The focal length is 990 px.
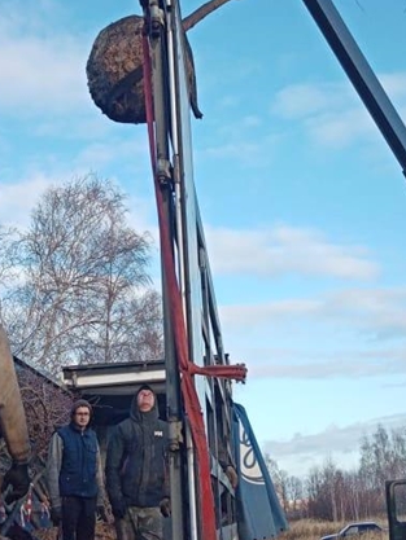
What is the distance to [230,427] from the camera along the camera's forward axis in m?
7.22

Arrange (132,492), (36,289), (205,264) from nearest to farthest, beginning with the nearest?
(205,264)
(132,492)
(36,289)

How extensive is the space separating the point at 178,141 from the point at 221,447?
287 centimetres

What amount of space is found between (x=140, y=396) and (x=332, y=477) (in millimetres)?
63368

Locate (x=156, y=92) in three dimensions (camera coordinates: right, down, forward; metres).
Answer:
(-0.16, -0.62, 3.43)

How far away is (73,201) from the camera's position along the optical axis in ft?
88.9

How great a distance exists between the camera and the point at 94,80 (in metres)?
6.01

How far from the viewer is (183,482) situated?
299 cm

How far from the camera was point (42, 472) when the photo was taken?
32.0 ft

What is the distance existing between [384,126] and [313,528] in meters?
33.7

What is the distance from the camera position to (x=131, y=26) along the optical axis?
5.82 metres

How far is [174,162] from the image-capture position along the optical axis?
3304 mm

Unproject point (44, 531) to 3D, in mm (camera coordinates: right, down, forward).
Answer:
(-1666, 2756, 10676)

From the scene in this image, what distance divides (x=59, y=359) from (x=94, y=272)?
2739 mm

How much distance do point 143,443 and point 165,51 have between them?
445 cm

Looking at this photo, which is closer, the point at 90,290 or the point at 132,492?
the point at 132,492

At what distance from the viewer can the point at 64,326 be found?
24.9 m

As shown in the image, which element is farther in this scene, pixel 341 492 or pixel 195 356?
pixel 341 492

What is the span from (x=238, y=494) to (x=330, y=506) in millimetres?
51087

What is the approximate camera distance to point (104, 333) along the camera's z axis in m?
26.6

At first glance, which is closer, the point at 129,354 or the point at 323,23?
the point at 323,23

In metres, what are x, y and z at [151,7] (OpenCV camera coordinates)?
(-0.18, -0.93, 3.47)

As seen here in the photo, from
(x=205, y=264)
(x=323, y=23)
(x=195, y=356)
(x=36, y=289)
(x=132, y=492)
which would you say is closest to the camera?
(x=195, y=356)
